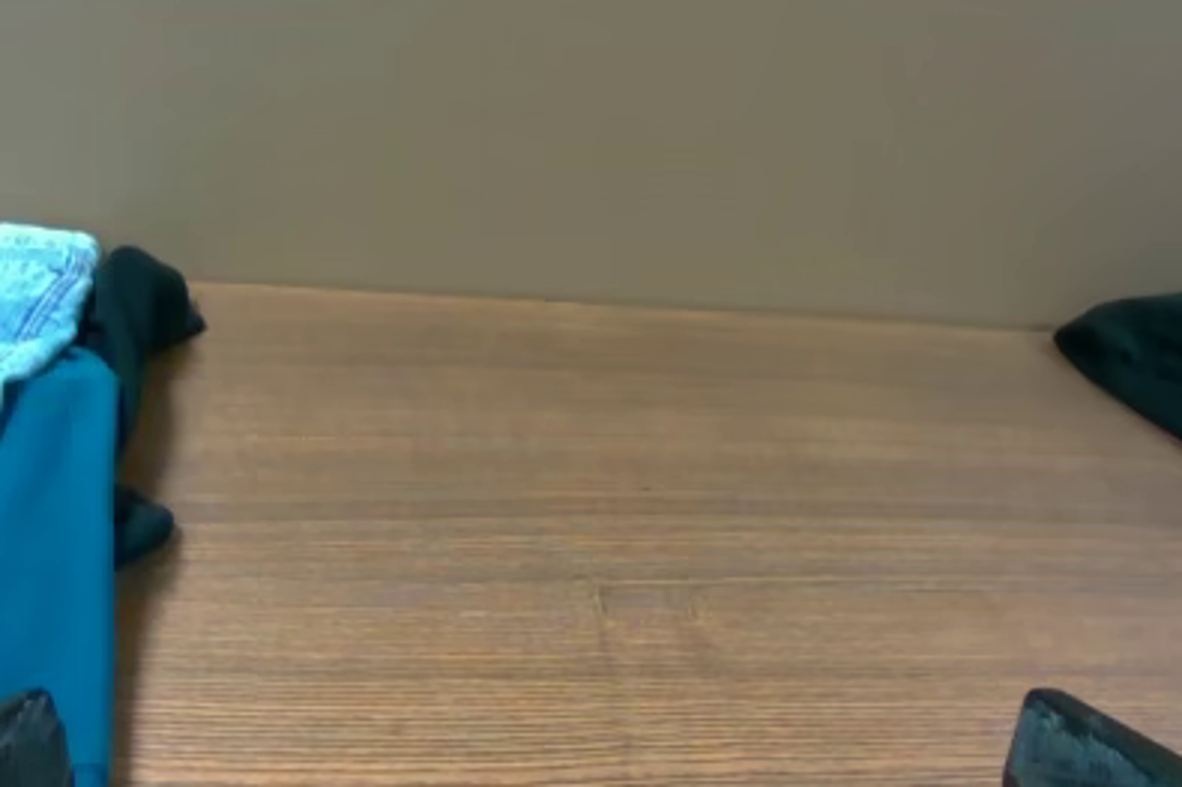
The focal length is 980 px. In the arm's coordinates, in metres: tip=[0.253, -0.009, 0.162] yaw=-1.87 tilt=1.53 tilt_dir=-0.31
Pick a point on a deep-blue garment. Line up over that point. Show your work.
Deep-blue garment: at (22, 617)
Where the gripper would land: below the picture
Offset right in the picture: about -0.150 m
Offset up in the picture: about 0.167 m
Picture right, in the arm's axes = (cos(yaw), sin(yaw)) = (cos(-1.87), sin(-1.87)) = (-0.295, -0.956)
Picture up, in the arm's axes = (-sin(yaw), cos(yaw)) = (0.956, -0.295)
Move = offset right * picture right + offset up * picture up = -0.150 * (-0.295, -0.956) + 0.167 * (0.956, -0.295) = (0.204, 0.094) m
New position = tip + move = (0.253, -0.009) + (0.204, 0.094) = (0.457, 0.085) m
Length of the move = sqrt(0.204^2 + 0.094^2) = 0.225 m
Lined up to begin with (within 0.02 m)? 0.225 >= 0.02, so no
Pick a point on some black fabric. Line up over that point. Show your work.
Black fabric: at (142, 318)
Where the gripper would land: below the picture
Offset right in the picture: about -0.187 m
Offset up in the picture: about 0.377 m
Picture right, in the arm's axes = (cos(yaw), sin(yaw)) = (cos(-1.87), sin(-1.87)) = (-0.295, -0.956)
Picture up, in the arm's axes = (-sin(yaw), cos(yaw)) = (0.956, -0.295)
Move = offset right * picture right + offset up * picture up = -0.187 * (-0.295, -0.956) + 0.377 * (0.956, -0.295) = (0.416, 0.068) m
New position = tip + move = (0.253, -0.009) + (0.416, 0.068) = (0.669, 0.059) m
Length of the move = sqrt(0.416^2 + 0.068^2) = 0.422 m
Lined up to begin with (within 0.02 m)? 0.422 >= 0.02, so no
